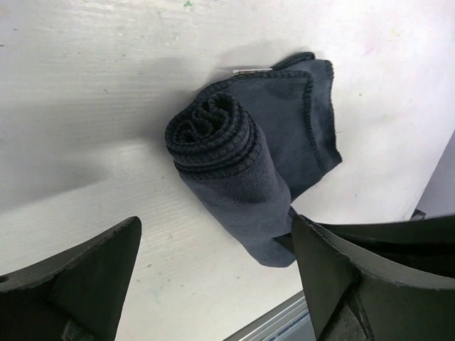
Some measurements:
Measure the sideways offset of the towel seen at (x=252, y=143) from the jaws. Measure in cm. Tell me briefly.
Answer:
2.0 centimeters to the right.
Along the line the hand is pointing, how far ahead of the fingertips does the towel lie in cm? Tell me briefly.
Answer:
The towel is 3.6 centimeters ahead.
